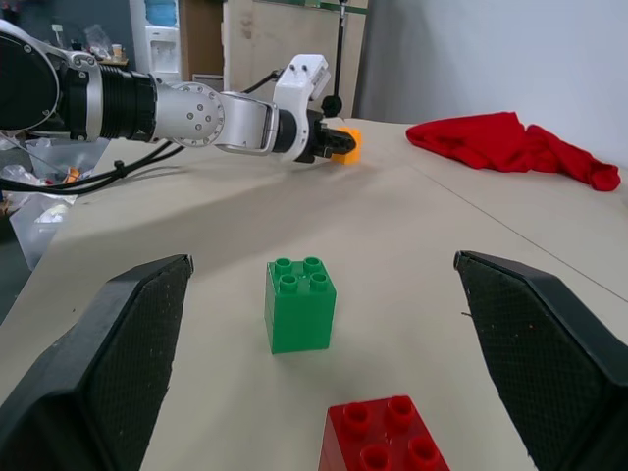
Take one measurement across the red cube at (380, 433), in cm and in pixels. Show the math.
Physical size ≈ 3.6 cm
Edge pixels: (324, 433), (429, 433)
Size in pixels = 429 − 324 = 105 px
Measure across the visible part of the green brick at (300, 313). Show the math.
Physical size ≈ 4.8 cm
Edge pixels: (300, 261), (300, 350)
Size in pixels = 350 − 261 = 89 px
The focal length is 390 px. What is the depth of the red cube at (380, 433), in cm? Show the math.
Depth = focal length × physical size / size in pixels = 390 × 3.6 / 105 = 13.4 cm
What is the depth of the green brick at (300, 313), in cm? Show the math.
Depth = focal length × physical size / size in pixels = 390 × 4.8 / 89 = 21.0 cm
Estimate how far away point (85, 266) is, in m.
0.26
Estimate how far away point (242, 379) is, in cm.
18.8
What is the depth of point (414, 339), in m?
0.22
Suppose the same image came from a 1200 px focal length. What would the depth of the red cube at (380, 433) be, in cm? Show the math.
Depth = focal length × physical size / size in pixels = 1200 × 3.6 / 105 = 41.1 cm
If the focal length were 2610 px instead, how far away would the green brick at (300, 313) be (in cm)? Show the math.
Depth = focal length × physical size / size in pixels = 2610 × 4.8 / 89 = 140.8 cm
